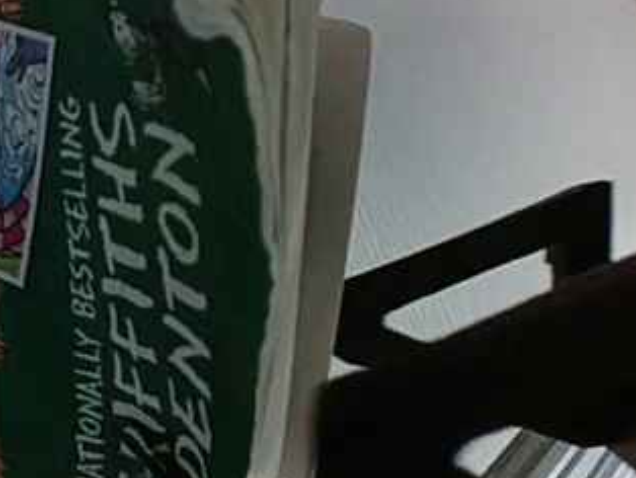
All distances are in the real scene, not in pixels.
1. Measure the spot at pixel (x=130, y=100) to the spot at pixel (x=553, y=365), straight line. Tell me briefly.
roughly 5.8 centimeters
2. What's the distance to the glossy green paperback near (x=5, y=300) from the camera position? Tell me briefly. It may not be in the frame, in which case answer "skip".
9.3 centimeters or so.
